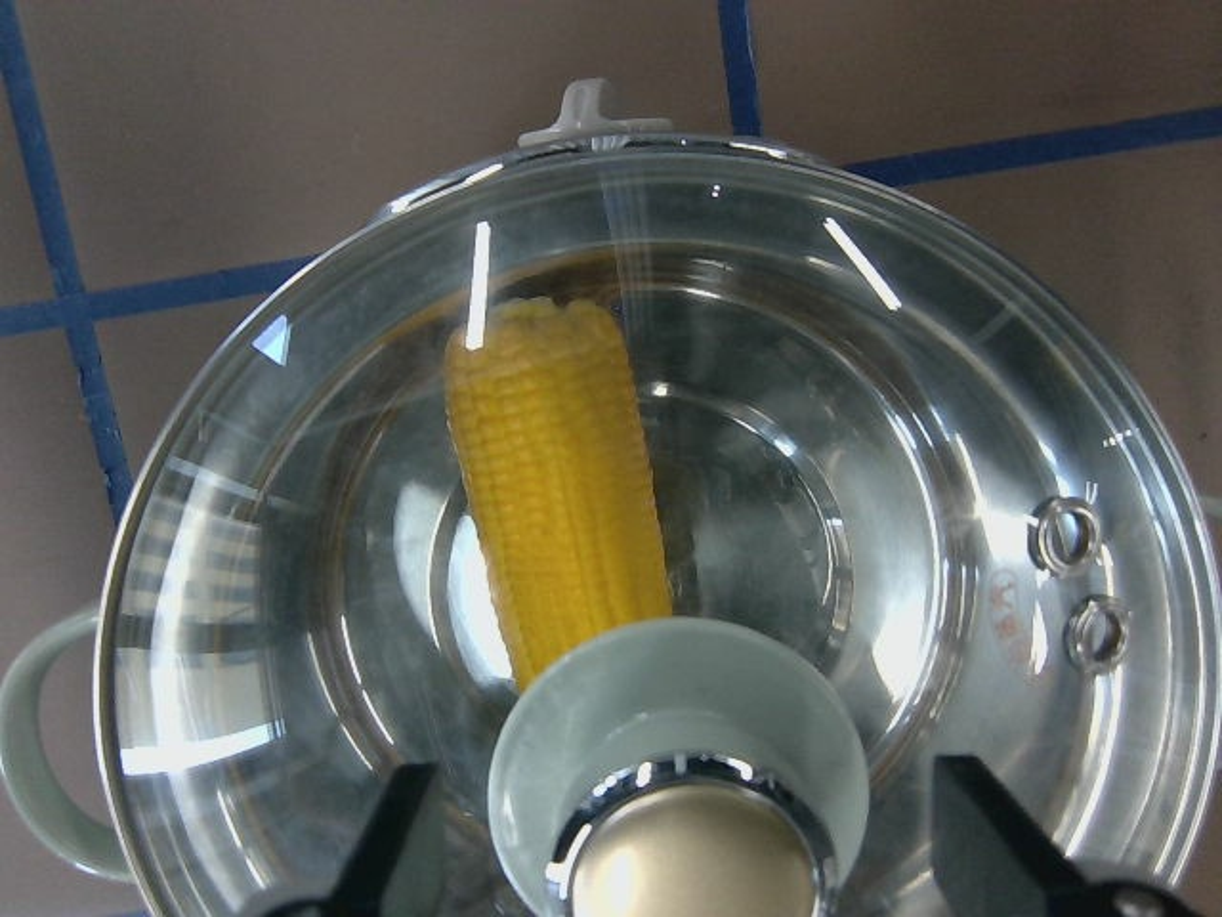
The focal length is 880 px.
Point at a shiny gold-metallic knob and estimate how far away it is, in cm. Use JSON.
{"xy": [688, 872], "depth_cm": 14.6}
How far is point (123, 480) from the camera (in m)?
0.331
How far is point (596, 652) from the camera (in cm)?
17.1
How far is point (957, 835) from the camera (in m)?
0.136
